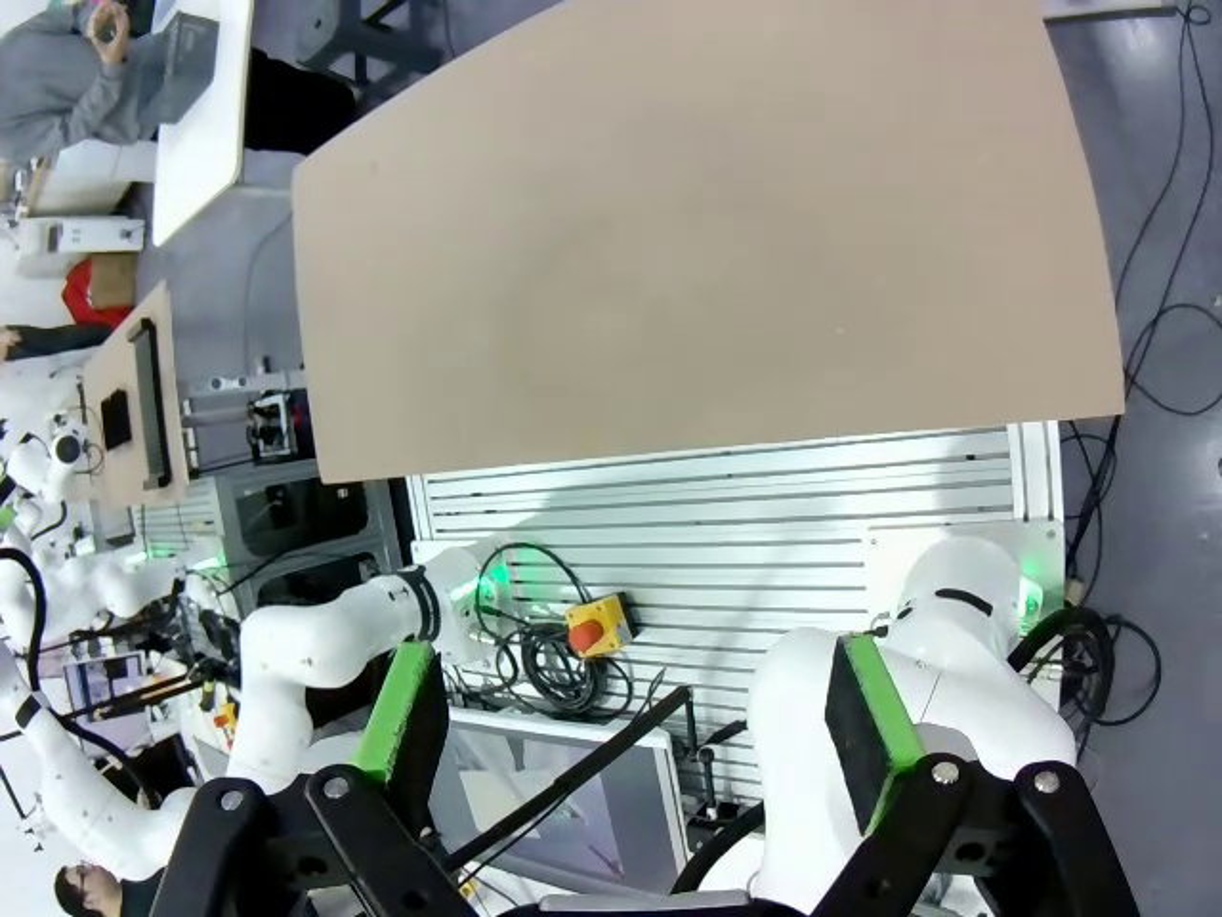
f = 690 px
true width of the red stop button (centimeters)	8.8
the table at (707, 213) distance from the red stop button at (596, 619) (centimeters)	56.4
proximity winner the table vs the red stop button	table
